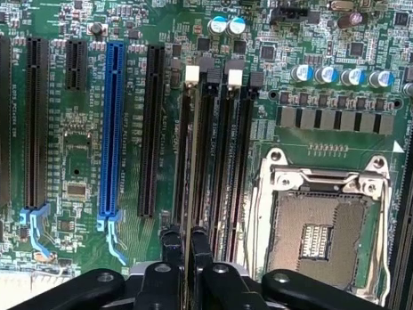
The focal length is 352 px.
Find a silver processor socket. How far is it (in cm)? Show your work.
Position in the image: (319, 232)
Edge pixels: (250, 204), (386, 230)
Apparent size = sqrt((386 - 250)^2 + (230 - 204)^2) = 138 px
Real size: about 7.8 cm
Depth = focal length * real size / apparent size = 352 * 7.8 / 138 = 19.9 cm
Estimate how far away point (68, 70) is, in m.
0.176
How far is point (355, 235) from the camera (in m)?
0.194
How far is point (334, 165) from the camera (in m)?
0.190
